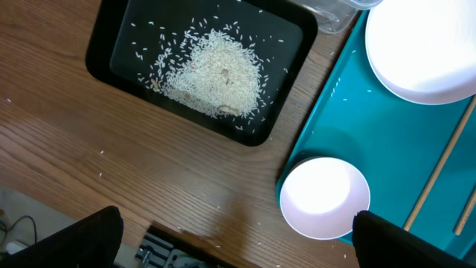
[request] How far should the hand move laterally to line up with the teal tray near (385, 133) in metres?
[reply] 0.212 m right
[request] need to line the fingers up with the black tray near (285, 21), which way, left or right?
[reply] right
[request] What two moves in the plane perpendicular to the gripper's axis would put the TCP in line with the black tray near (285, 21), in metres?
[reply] 0.063 m right, 0.066 m up
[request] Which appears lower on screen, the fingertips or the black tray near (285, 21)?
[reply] the fingertips
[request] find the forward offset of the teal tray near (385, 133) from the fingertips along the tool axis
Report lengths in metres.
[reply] 0.242 m
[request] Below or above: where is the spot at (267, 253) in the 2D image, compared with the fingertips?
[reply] below
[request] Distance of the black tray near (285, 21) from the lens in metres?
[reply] 0.327 m
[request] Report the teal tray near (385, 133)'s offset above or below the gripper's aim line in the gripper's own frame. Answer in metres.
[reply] 0.079 m down
